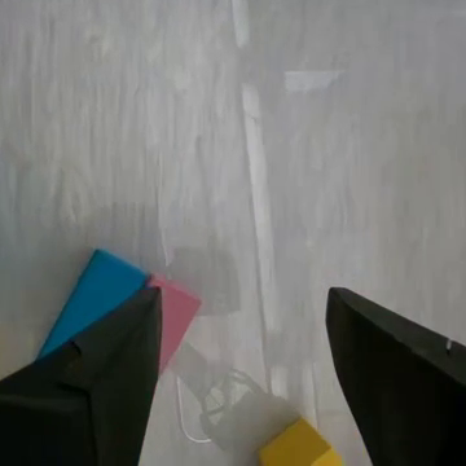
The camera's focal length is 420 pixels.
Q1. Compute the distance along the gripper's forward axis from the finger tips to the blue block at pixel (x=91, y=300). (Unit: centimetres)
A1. The fingertips would draw even with the blue block at pixel (x=91, y=300) after a forward move of 5.9 cm.

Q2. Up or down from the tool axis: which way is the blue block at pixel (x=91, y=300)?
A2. In the end effector's frame, pointing straight at the blue block at pixel (x=91, y=300) requires the gripper to move down.

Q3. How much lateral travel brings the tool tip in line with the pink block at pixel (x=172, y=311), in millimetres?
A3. The horizontal offset in the image from the tool tip to the pink block at pixel (x=172, y=311) is 26 mm left.

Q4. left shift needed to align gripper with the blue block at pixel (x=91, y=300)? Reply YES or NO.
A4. YES

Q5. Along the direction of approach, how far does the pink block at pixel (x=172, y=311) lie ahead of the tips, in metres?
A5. The approach-axis offset between the TCP and the pink block at pixel (x=172, y=311) is 0.067 m.

